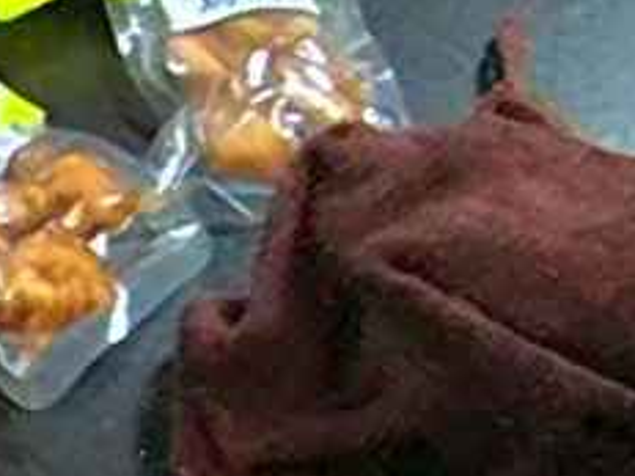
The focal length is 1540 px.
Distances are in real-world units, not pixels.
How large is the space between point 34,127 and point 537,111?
0.482ft

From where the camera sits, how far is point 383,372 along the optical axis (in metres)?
0.359

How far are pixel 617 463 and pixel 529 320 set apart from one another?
4.5 centimetres

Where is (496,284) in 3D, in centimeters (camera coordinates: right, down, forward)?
(4.0, 1.1, 34.9)

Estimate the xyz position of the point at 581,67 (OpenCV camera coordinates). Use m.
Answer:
(0.083, -0.053, 0.488)

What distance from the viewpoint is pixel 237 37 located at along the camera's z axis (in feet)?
1.505

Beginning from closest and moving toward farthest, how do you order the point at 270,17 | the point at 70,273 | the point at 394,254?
1. the point at 394,254
2. the point at 70,273
3. the point at 270,17

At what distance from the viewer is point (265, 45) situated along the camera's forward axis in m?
0.456

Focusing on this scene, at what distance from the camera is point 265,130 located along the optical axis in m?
0.441

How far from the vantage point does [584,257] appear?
352mm

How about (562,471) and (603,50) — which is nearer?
(562,471)

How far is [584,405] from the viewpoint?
0.356 meters

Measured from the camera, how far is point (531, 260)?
0.352 m

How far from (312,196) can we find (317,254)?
0.014m

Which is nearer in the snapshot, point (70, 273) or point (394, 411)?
point (394, 411)

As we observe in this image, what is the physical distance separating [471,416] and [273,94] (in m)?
0.129

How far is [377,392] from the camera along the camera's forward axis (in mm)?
362

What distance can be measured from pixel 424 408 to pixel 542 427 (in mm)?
27

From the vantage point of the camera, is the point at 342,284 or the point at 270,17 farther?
the point at 270,17

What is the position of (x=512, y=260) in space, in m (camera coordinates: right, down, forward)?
(0.044, 0.005, 0.351)

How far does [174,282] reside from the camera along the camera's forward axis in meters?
0.429

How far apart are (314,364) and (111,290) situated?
71 millimetres

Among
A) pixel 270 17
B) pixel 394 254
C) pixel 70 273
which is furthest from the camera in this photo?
pixel 270 17
